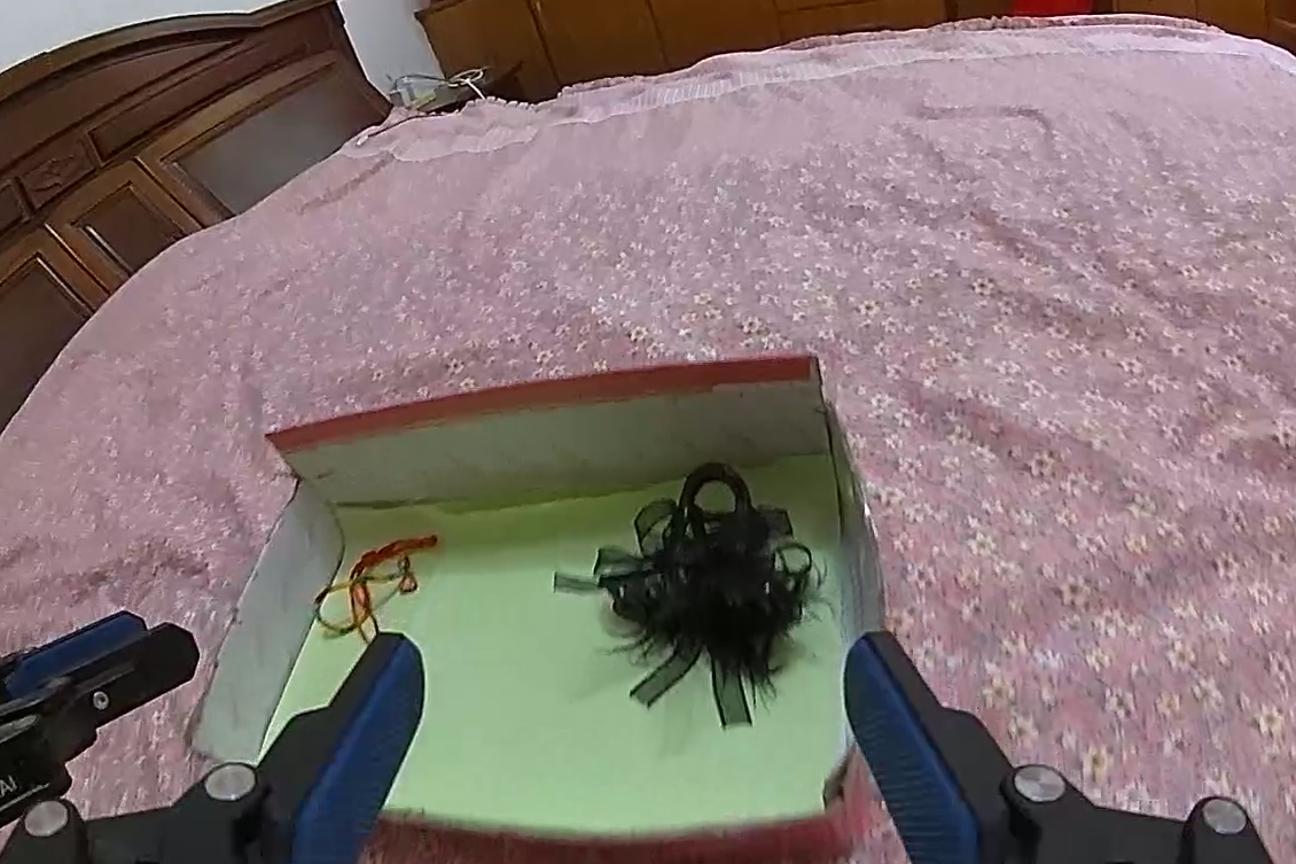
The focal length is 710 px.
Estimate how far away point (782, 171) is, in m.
0.50
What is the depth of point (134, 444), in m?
0.57
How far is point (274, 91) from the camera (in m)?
1.35
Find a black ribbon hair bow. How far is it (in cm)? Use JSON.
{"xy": [709, 586], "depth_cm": 24.7}
